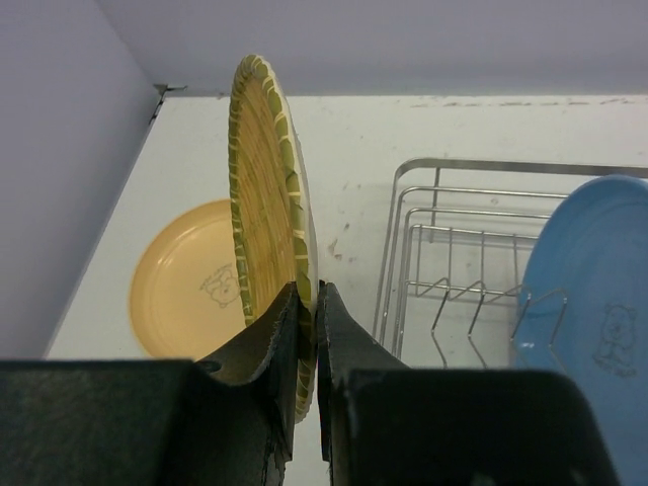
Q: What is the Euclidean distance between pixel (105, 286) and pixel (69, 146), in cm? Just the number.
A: 18.1
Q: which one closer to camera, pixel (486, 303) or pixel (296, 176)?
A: pixel (296, 176)
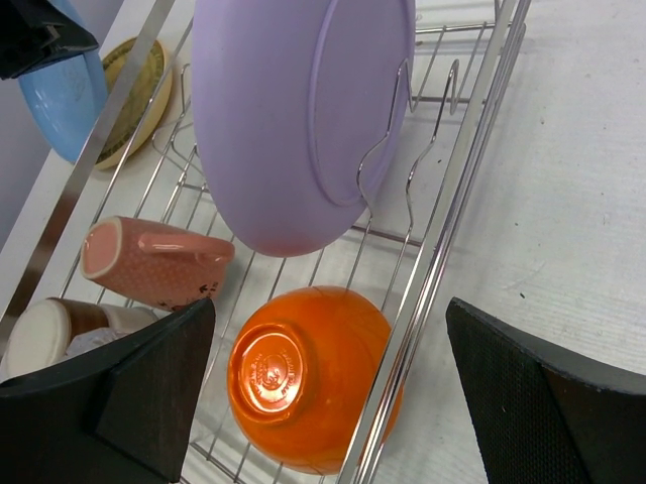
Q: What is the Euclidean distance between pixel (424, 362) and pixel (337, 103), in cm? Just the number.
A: 17.0
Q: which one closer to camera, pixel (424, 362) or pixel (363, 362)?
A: pixel (363, 362)
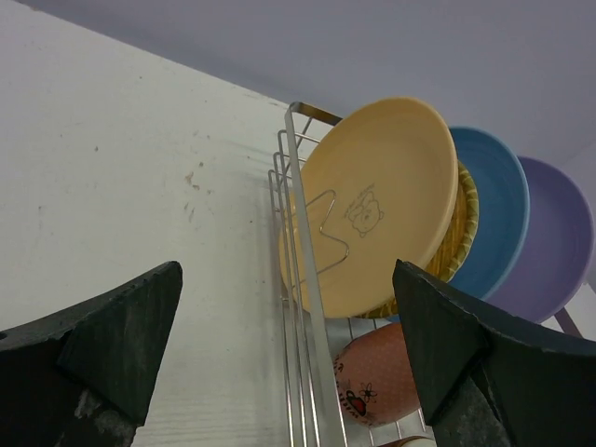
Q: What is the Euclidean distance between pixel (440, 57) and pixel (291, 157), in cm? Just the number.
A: 42.9
